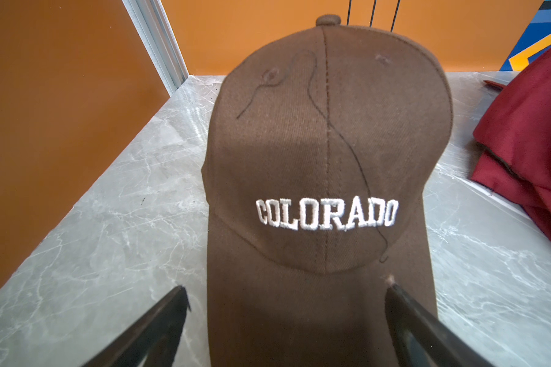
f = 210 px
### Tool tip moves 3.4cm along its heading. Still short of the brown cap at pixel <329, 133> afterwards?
No

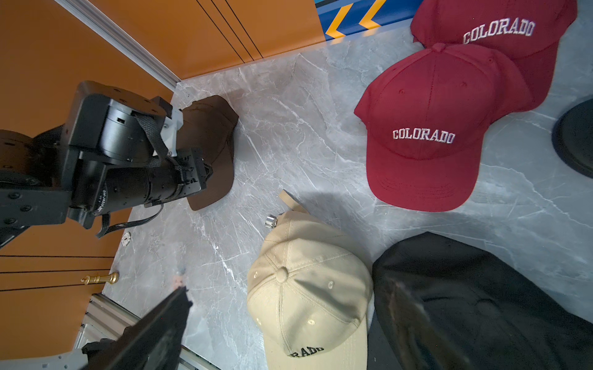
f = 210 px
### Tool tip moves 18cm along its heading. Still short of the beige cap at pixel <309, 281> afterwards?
No

